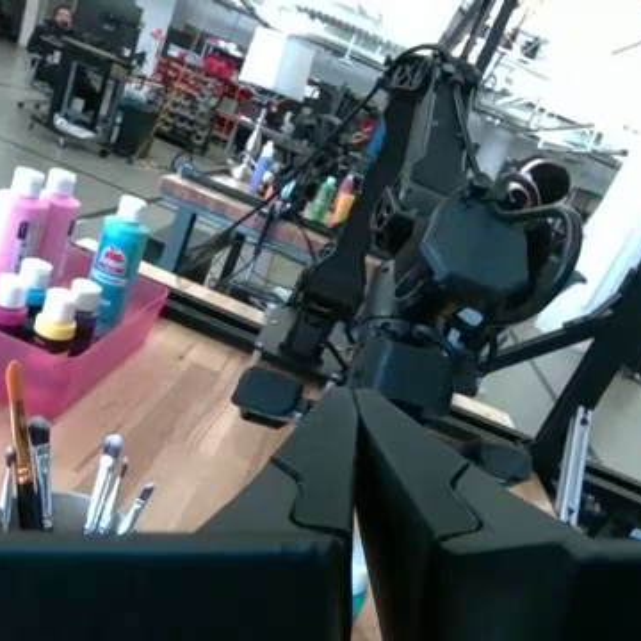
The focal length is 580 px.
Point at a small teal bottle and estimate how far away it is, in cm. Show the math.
Position in the image: (120, 255)
Edge pixels: (99, 332), (134, 197)
Span in pixels = √((134 − 99)² + (332 − 197)²) = 139 px
Real span ≈ 15.5 cm
Depth = focal length × real span ÷ span in pixels = 580 × 15.5 ÷ 139 = 64.7 cm
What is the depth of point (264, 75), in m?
2.348
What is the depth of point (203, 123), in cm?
498.6
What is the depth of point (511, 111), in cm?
475.7
